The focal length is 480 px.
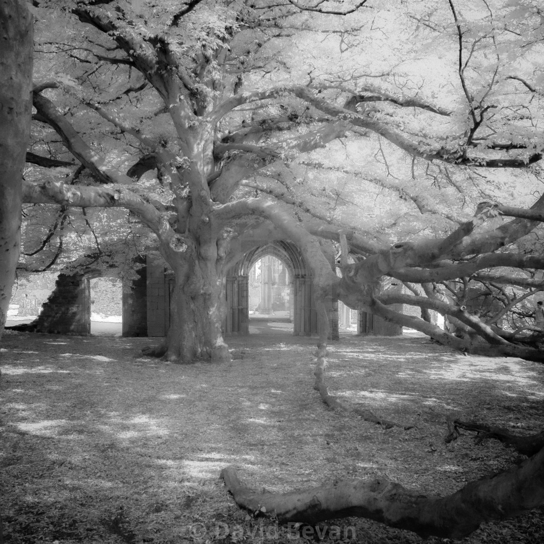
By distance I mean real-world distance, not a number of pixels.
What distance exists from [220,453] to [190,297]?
5.69 metres

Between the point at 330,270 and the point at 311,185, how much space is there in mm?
5745

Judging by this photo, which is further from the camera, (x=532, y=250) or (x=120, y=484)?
(x=532, y=250)

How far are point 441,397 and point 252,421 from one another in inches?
125

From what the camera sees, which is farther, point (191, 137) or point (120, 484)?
point (191, 137)

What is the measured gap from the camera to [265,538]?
3111 millimetres

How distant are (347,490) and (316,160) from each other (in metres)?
9.06

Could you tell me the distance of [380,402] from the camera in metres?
6.96

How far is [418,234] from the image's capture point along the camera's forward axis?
12469mm

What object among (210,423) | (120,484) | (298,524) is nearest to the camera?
(298,524)

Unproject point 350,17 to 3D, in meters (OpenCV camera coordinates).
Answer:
(1.63, -5.25, 10.00)

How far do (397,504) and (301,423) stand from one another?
318 cm

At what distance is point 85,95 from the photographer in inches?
372

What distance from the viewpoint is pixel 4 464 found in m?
4.22

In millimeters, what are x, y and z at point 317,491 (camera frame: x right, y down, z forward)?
(296, 1416, 3123)

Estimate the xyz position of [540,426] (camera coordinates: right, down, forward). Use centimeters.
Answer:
(319, 184, 576)

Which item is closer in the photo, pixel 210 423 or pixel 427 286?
pixel 210 423

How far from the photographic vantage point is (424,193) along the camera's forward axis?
876cm

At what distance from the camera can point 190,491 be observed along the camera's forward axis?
383cm

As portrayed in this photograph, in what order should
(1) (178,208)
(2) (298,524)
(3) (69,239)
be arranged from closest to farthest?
(2) (298,524)
(1) (178,208)
(3) (69,239)

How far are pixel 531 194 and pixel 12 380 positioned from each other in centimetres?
948

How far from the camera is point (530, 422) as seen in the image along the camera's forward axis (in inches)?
235

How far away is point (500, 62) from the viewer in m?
6.00
